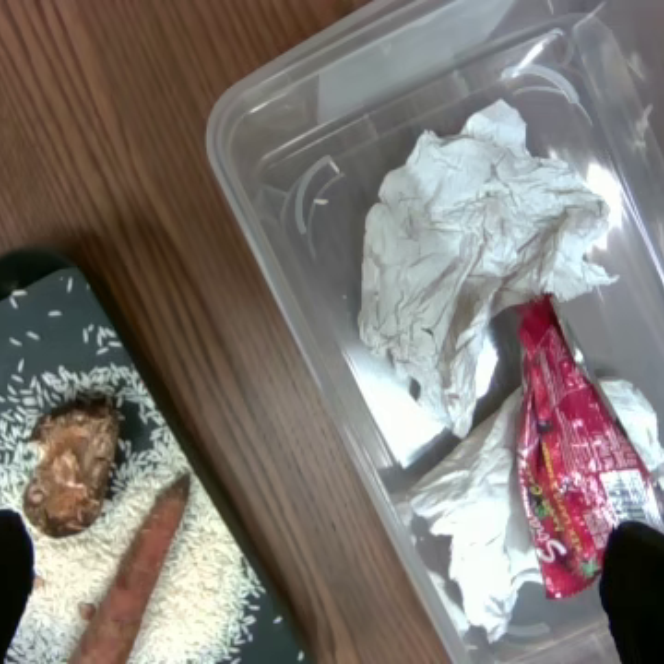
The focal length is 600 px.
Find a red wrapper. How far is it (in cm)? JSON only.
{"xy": [589, 489], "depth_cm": 27.3}
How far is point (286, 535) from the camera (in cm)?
31.5
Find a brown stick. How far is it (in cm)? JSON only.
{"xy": [109, 635], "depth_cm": 28.7}
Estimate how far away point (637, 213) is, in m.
0.30
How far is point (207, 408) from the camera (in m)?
0.30
